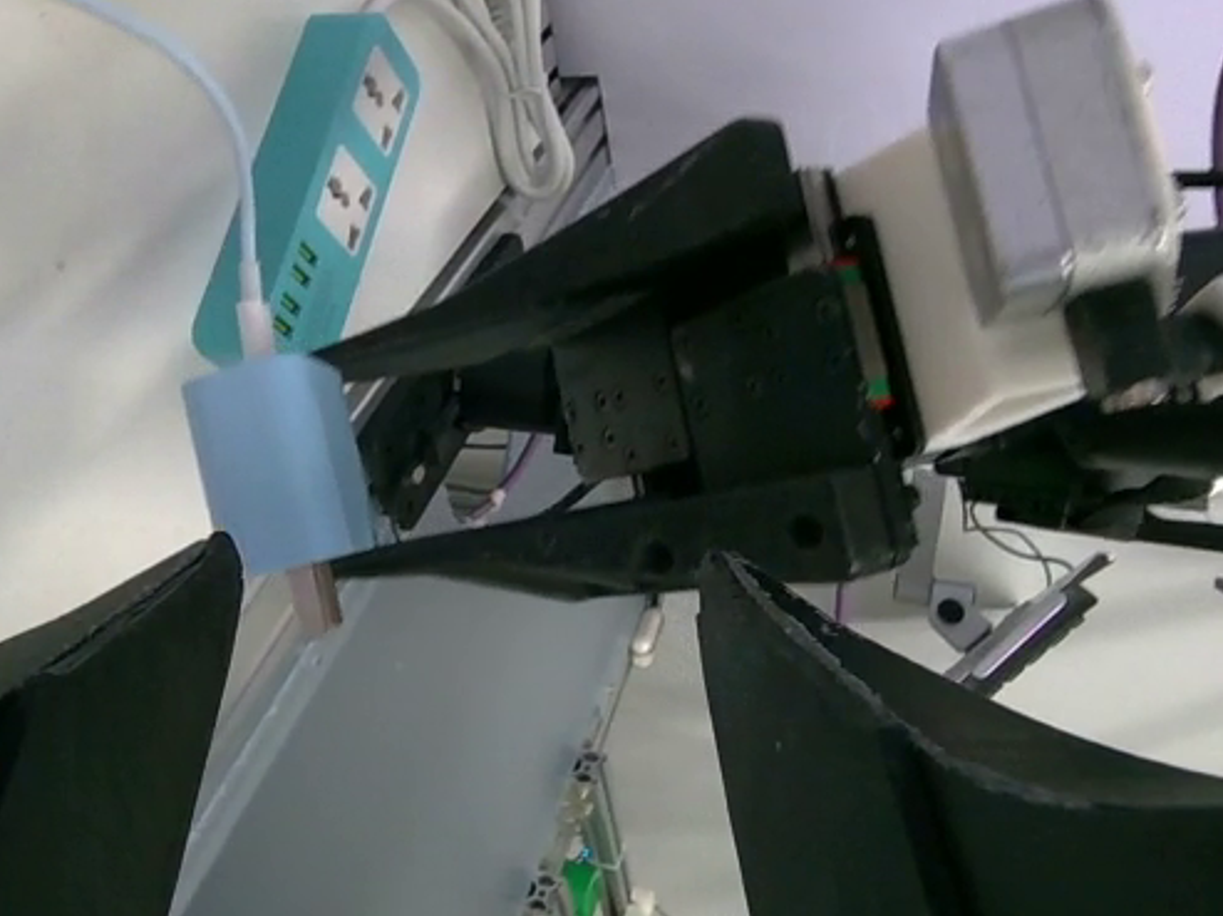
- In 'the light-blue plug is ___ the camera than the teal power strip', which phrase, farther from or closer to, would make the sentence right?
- closer to
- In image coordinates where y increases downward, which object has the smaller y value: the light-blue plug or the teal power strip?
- the teal power strip
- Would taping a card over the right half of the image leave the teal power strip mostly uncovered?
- yes
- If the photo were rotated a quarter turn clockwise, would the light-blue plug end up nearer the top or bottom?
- top
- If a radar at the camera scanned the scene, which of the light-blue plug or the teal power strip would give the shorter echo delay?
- the light-blue plug
